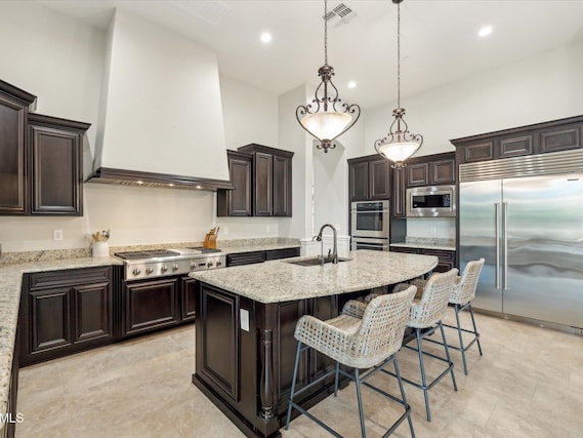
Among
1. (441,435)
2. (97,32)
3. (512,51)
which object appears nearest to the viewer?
(441,435)

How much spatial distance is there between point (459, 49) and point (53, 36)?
4942 millimetres

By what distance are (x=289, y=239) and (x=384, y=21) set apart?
331 cm

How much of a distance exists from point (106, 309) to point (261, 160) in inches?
113

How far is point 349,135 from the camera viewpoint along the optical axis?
19.2 ft

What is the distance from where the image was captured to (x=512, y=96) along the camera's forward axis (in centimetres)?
452

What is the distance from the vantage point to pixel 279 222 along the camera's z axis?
540 cm

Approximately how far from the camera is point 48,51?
3125 mm

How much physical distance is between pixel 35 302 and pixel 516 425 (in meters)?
3.82

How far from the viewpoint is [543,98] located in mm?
4280

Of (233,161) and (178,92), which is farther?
(233,161)

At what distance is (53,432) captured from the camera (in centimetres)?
181

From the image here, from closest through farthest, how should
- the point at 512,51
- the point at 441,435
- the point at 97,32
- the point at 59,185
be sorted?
the point at 441,435, the point at 59,185, the point at 97,32, the point at 512,51

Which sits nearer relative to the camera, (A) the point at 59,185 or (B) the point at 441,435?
(B) the point at 441,435

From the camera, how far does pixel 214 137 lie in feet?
12.7

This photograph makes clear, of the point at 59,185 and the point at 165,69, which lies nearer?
the point at 59,185

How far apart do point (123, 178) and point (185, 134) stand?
0.95 meters

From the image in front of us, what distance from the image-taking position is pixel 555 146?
145 inches

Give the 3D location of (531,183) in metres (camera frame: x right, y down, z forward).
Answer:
(2.90, -0.44, 3.78)

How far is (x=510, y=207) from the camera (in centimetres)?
390

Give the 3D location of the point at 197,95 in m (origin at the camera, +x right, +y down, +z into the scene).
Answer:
(-1.21, -1.57, 3.78)

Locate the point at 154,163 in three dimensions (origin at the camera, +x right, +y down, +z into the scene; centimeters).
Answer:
(-155, -62, 331)

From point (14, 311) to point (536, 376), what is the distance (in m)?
3.72
